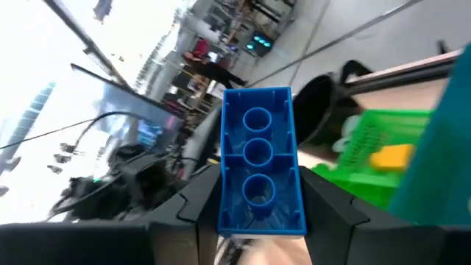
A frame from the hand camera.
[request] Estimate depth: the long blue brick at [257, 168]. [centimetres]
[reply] 9.7
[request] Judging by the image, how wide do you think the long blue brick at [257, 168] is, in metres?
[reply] 0.031
